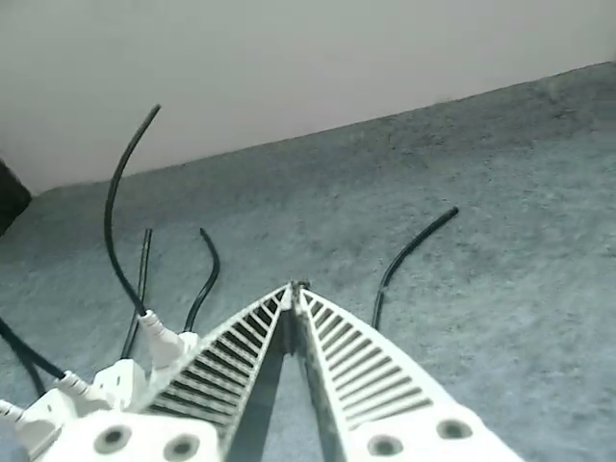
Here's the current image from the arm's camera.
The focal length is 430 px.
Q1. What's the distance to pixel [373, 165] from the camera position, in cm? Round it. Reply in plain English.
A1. Close to 39 cm.

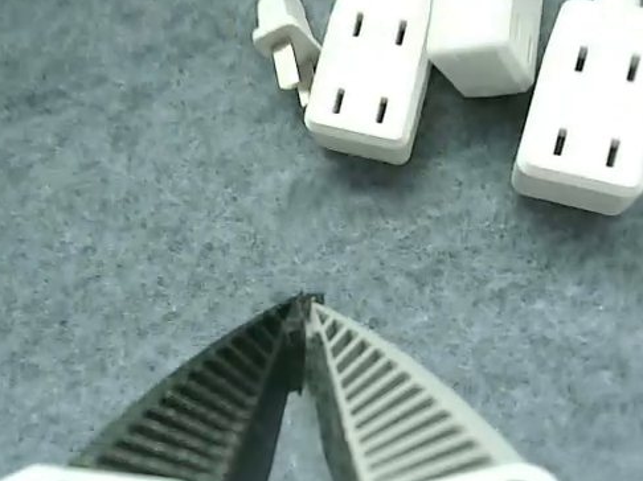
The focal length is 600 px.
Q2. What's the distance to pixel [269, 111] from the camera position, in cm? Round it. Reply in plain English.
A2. Close to 19 cm.

